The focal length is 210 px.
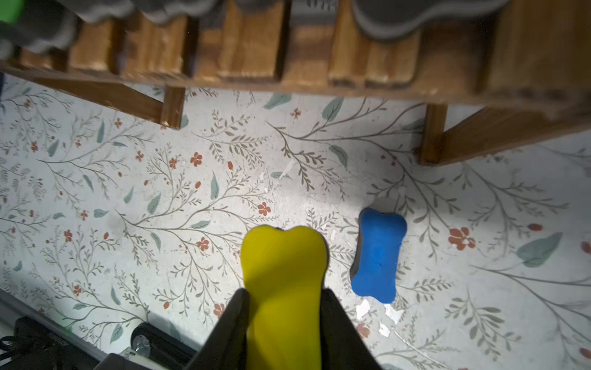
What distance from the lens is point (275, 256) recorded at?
93 millimetres

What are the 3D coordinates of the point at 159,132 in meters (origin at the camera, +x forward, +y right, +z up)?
(0.277, -0.168, 0.060)

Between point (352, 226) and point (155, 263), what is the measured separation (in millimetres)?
253

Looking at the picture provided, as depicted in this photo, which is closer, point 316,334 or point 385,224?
point 316,334

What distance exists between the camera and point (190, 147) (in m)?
0.262

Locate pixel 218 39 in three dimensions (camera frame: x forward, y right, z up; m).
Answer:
(0.077, -0.025, 0.049)

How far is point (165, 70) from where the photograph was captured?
3.23 inches

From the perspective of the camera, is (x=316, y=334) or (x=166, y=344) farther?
(x=166, y=344)

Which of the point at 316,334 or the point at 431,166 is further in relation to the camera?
the point at 431,166

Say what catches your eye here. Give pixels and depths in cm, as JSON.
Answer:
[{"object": "blue eraser", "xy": [376, 256], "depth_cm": 17.7}, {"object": "yellow eraser", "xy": [284, 271], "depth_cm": 9.0}, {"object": "brown slatted shelf", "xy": [249, 64], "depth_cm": 7.0}]

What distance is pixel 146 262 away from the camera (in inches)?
10.86

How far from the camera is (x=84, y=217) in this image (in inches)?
12.31

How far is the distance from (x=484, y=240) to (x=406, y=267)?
64 mm

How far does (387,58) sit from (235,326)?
90 millimetres

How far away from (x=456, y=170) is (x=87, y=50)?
0.258 m

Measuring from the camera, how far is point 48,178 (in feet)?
1.116

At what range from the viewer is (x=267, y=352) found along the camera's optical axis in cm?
7.8

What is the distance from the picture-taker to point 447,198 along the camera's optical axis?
18.2 centimetres
